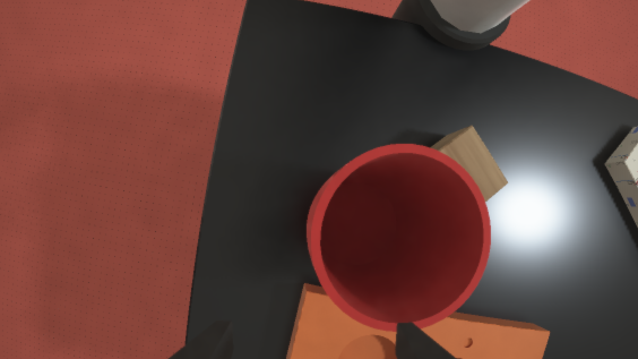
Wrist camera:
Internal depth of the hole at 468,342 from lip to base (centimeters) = 0.3
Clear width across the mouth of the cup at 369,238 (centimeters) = 7.8
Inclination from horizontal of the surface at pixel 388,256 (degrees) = 82
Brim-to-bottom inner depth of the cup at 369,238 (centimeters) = 13.2
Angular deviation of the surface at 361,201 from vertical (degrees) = 90
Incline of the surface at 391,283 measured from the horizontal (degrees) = 86
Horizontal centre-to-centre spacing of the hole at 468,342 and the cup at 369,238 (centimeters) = 12.5
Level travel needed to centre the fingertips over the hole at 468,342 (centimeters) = 14.1
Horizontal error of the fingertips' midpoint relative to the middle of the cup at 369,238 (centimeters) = 5.6
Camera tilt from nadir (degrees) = 6
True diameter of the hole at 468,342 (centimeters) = 0.8
